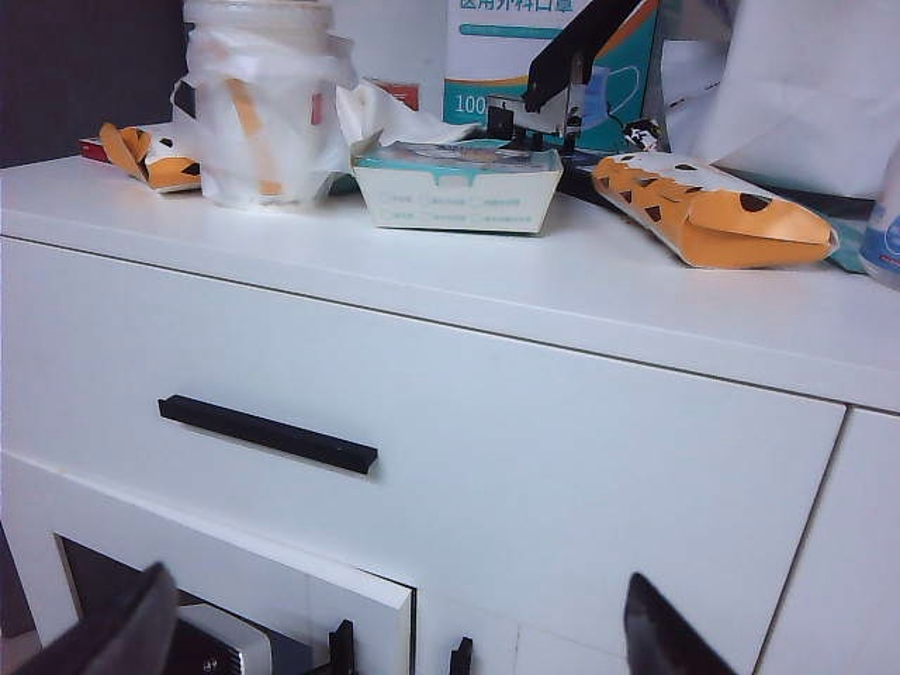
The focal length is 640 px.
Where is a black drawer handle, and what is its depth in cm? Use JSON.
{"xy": [269, 435], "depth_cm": 38.4}
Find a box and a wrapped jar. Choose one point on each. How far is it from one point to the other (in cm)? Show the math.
Box: at (459, 182), depth: about 37.4 cm
Wrapped jar: at (260, 99), depth: about 38.9 cm
Offset across the image: about 13.1 cm
Depth offset = 38.9 - 37.4 = 1.5 cm
Distance = sqrt(offset across the image^2 + depth offset^2) = sqrt(13.1^2 + 1.5^2) = 13.2 cm
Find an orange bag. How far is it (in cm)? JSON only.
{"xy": [702, 211], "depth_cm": 32.9}
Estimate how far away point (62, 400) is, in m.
0.462
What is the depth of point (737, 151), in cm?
43.2
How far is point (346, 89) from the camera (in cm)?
42.2
